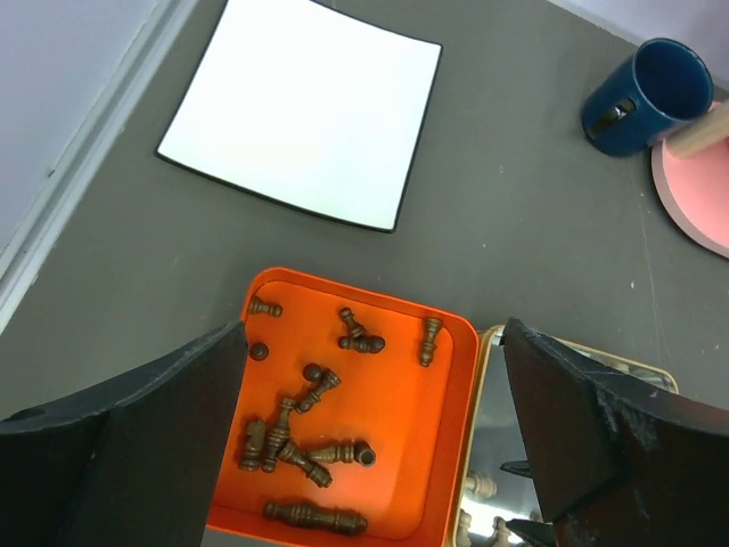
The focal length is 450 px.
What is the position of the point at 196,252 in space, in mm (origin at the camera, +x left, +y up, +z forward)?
(149, 19, 380)

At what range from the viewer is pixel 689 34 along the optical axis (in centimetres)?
53.4

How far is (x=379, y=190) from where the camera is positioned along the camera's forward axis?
406mm

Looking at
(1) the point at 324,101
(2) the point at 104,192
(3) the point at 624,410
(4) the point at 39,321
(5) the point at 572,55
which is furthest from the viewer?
(5) the point at 572,55

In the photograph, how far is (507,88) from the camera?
1.586 feet

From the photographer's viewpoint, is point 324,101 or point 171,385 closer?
point 171,385

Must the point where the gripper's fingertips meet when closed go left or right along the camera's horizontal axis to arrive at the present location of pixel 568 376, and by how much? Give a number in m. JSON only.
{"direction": "right", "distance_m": 0.043}

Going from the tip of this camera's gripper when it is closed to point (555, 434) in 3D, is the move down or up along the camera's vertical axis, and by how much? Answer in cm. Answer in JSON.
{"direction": "down", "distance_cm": 1.9}

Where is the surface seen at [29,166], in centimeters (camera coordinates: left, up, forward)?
(28.3, 8.9, 36.5)

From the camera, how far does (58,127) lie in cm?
37.8

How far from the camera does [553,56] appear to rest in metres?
0.51

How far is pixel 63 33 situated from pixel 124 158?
0.10m

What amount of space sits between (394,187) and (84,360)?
0.29 meters

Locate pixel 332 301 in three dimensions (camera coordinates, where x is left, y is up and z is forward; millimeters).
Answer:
(33, -24, 390)

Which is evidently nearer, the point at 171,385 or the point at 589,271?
the point at 171,385

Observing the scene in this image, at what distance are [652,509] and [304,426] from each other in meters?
0.32

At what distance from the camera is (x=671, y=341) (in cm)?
45.5

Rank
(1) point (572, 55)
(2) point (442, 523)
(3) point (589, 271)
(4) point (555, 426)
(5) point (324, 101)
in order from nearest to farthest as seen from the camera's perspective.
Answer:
(4) point (555, 426)
(2) point (442, 523)
(5) point (324, 101)
(3) point (589, 271)
(1) point (572, 55)

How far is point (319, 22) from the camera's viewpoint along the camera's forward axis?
1.445ft

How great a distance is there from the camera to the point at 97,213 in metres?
0.37

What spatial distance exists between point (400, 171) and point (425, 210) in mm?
45

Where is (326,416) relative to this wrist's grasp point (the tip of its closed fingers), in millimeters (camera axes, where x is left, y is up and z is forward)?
(37, -99, 220)

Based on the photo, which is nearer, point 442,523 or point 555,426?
point 555,426

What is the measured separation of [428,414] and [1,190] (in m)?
0.39

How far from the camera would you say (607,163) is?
1.602ft

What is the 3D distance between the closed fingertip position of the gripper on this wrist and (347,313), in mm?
234

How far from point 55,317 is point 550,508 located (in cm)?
38.0
